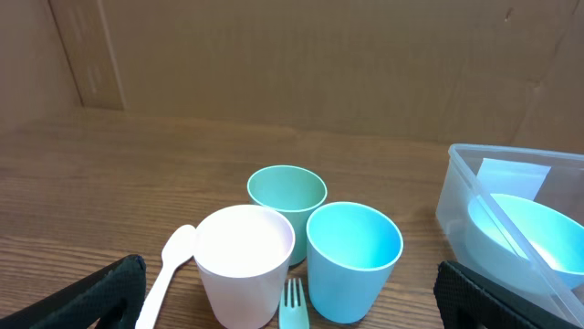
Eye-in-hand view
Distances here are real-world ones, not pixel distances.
<question>Distance of pixel (440, 254) relative to pixel (479, 190)?</question>
<answer>Roughly 10.3 centimeters.</answer>
<question>Give the 3D distance separating pixel (152, 259) and pixel (130, 114).</question>
<answer>Roughly 43.6 centimeters.</answer>
<question>Roughly how far is pixel (380, 179) from pixel (269, 285) in the actual scene?</question>
<answer>Roughly 30.3 centimeters.</answer>
<question>What is the distance between the camera and pixel (152, 259)?</question>
<answer>Roughly 30.4 centimeters.</answer>
<question>Guess how far pixel (479, 190) is from the lens.</question>
<answer>Roughly 26.9 centimeters.</answer>
<question>Compute the depth of pixel (440, 254) in camera coordinates.</question>
<answer>Roughly 33.5 centimeters.</answer>
<question>Can you tell how far pixel (269, 285) is from the camera?</question>
<answer>Roughly 21.3 centimeters.</answer>
<question>So how far away from us is pixel (130, 114) in this picture?</question>
<answer>Roughly 63.1 centimeters.</answer>
